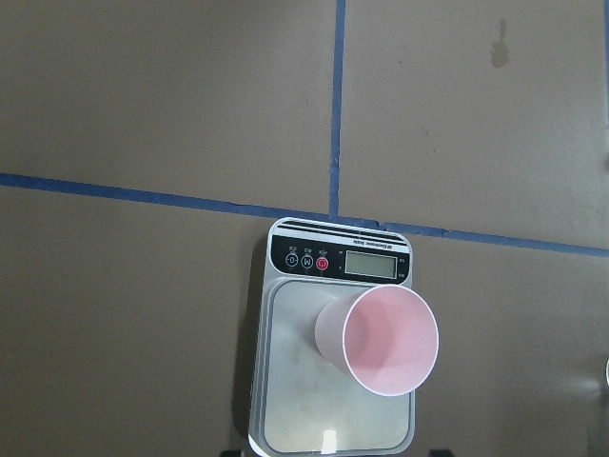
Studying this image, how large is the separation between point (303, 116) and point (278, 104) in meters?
0.03

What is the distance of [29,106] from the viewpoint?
1.192 ft

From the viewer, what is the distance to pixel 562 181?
548mm

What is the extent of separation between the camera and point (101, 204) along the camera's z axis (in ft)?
1.22

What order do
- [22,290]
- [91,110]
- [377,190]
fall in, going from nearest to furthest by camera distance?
[22,290] → [91,110] → [377,190]

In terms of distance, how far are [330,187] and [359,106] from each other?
96mm

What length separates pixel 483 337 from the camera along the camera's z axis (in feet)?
1.57

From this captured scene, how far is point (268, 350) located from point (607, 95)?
22.41 inches

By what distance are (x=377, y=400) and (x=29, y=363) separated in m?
0.29

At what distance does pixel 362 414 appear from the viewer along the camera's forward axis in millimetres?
394

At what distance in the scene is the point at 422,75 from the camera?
499mm

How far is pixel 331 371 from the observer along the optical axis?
1.270ft

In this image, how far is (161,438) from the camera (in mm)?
363

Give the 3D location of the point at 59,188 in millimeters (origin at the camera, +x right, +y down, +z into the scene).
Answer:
(-201, -35, 363)

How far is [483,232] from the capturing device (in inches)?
19.61

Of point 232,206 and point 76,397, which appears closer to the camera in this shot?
point 76,397

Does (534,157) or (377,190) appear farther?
(534,157)

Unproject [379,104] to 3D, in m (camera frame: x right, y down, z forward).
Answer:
(0.080, -0.136, 0.475)

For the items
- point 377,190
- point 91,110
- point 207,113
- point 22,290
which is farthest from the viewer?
point 377,190

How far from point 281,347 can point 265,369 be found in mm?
23

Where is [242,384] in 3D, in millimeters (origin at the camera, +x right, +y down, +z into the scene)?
(-55, 135, 390)

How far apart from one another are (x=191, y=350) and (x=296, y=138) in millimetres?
221
